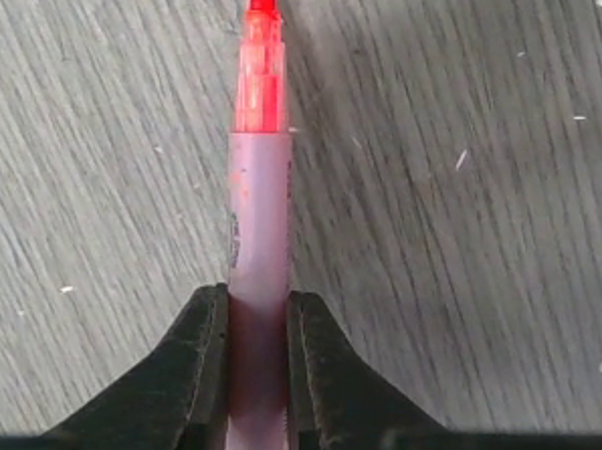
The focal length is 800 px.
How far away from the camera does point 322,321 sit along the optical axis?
124 mm

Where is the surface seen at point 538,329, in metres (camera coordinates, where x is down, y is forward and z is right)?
(0.021, 0.158, 0.047)

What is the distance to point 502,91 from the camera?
0.143m

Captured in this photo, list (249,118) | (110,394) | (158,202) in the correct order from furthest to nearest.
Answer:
(158,202)
(249,118)
(110,394)

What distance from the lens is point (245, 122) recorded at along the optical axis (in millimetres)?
133

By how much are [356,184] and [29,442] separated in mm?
121

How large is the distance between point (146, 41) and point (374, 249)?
60 mm

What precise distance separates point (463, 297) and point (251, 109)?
58 millimetres

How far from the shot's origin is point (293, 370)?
0.103 meters

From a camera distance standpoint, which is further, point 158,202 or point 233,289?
point 158,202

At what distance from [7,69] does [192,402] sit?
0.095m

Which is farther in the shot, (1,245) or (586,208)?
(1,245)

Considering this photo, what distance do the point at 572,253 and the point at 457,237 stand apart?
0.071 feet

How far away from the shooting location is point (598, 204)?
0.484ft

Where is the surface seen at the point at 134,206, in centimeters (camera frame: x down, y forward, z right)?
(-0.4, 16.2, -3.4)

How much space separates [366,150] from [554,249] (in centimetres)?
4.0

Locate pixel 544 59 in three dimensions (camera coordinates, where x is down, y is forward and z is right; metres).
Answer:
(-0.029, 0.140, 0.043)

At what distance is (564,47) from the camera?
13.9 centimetres

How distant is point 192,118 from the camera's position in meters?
0.153

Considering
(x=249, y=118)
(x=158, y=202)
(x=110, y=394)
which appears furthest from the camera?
(x=158, y=202)

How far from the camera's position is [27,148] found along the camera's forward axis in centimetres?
16.1

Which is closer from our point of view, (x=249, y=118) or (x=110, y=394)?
(x=110, y=394)

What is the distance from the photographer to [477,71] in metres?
0.142
